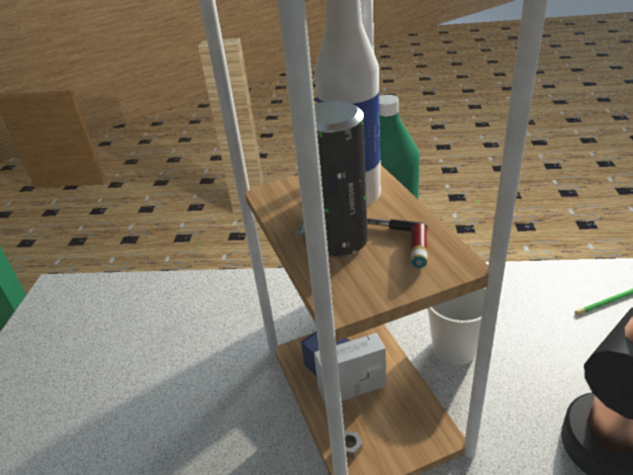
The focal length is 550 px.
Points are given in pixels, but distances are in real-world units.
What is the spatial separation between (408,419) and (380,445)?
0.051 meters

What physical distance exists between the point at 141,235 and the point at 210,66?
0.858m

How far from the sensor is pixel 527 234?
7.605ft

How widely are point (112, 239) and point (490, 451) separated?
2243 mm

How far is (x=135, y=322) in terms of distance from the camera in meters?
0.858

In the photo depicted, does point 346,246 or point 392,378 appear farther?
point 392,378

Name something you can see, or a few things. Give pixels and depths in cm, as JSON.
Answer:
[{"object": "box", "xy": [357, 366], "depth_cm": 66.1}, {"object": "nut", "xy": [356, 440], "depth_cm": 63.2}, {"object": "plug", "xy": [394, 224], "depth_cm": 52.7}, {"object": "can", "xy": [342, 176], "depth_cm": 45.1}]

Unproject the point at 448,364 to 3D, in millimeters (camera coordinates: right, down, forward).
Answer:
(179, 172, 740)

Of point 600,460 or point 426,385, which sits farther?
point 426,385

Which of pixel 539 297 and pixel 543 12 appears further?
pixel 539 297

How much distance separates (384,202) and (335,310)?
0.544 feet

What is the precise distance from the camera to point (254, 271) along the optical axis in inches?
26.90

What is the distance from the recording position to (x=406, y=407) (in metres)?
0.675

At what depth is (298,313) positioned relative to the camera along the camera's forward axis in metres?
0.844

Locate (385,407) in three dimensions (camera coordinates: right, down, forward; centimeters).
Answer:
(8.5, 21.0, 67.8)

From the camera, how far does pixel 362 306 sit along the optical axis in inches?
17.80

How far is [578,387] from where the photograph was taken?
0.694 metres

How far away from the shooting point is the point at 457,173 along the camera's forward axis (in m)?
2.757
